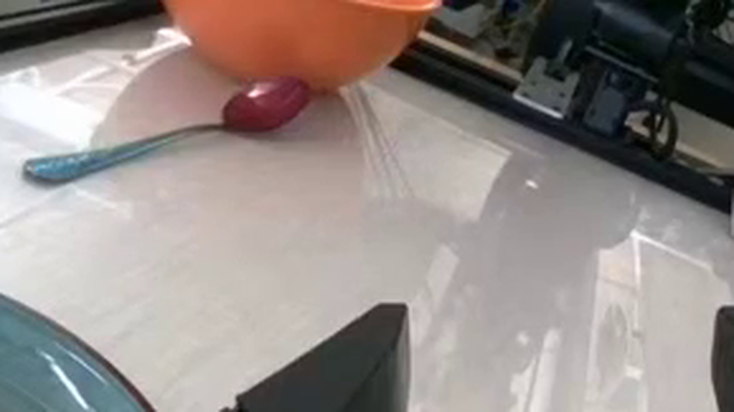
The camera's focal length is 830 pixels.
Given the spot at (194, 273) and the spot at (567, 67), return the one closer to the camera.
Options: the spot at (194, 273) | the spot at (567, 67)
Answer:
the spot at (194, 273)
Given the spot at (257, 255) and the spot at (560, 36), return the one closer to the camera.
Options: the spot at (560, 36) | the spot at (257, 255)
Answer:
the spot at (257, 255)
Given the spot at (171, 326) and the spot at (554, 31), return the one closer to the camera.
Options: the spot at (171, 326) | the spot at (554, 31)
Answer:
the spot at (171, 326)
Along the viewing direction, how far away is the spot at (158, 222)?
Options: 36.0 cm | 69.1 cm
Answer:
36.0 cm
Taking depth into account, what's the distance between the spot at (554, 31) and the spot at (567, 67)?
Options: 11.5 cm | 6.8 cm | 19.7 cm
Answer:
6.8 cm
